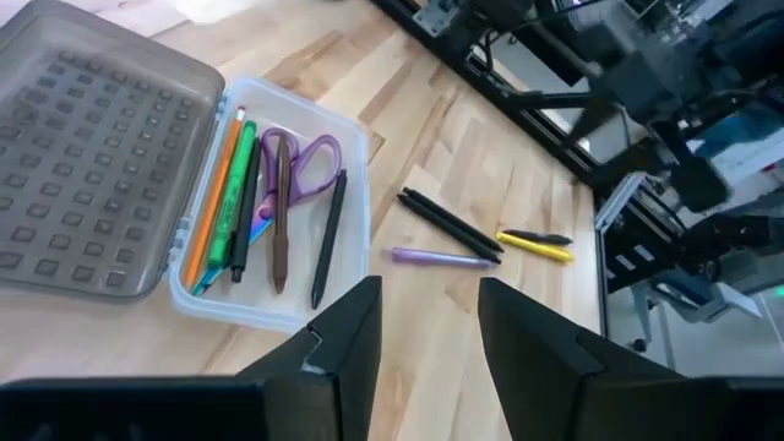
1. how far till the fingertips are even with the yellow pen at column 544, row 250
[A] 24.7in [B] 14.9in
B
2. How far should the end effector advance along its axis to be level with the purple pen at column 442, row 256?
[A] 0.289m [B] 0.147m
A
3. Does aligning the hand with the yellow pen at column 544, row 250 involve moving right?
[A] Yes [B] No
A
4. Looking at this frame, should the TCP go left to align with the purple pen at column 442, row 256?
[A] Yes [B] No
B
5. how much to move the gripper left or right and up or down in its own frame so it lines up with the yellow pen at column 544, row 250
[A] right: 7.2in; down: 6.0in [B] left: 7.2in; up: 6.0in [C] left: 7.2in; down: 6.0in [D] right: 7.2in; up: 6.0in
A
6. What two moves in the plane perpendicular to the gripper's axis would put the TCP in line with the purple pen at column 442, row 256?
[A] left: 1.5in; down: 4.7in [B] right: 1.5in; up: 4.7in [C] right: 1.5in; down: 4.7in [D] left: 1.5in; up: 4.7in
C
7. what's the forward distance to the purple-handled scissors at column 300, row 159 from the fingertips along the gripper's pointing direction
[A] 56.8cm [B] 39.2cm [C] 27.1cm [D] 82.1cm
C
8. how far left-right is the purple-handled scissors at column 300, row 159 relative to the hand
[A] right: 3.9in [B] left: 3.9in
B
